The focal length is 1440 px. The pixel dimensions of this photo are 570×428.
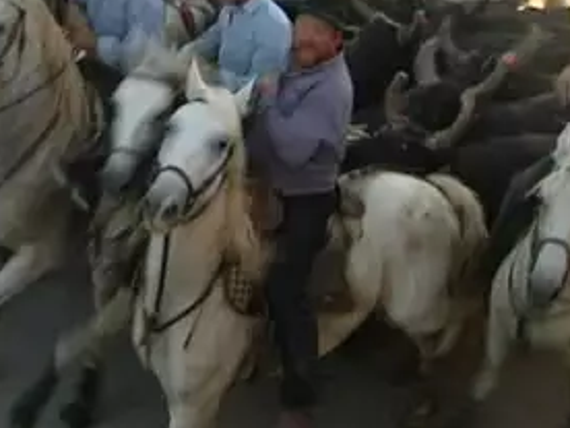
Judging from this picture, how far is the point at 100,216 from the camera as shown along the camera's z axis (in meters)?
6.23

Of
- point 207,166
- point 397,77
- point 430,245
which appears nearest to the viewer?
point 207,166

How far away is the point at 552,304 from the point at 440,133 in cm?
157

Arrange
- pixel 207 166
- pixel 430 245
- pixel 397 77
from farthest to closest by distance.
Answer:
pixel 397 77 → pixel 430 245 → pixel 207 166

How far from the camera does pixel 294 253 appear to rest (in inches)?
243

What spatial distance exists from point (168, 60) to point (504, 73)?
2.86m

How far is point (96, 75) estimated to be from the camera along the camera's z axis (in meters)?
7.43

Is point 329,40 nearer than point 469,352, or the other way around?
point 329,40

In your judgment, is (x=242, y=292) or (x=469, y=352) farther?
(x=469, y=352)

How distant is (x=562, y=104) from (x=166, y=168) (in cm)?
297

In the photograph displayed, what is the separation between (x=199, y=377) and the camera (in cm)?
581

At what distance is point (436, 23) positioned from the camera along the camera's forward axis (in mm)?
9073

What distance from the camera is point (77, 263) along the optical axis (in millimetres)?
7388

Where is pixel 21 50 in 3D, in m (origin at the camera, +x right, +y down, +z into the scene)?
(-1.19, -0.74, 6.45)

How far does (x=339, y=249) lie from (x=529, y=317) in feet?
2.84

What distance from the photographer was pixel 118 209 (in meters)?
6.04

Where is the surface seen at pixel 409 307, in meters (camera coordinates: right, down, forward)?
(0.57, 0.42, 6.62)

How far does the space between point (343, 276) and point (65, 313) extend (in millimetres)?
2229

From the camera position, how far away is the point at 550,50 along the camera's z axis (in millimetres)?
8906

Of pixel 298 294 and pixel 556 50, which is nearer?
pixel 298 294

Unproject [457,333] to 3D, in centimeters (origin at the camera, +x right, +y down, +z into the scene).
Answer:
(83, 58, 704)

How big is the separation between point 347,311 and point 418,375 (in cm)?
89

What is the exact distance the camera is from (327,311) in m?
6.44
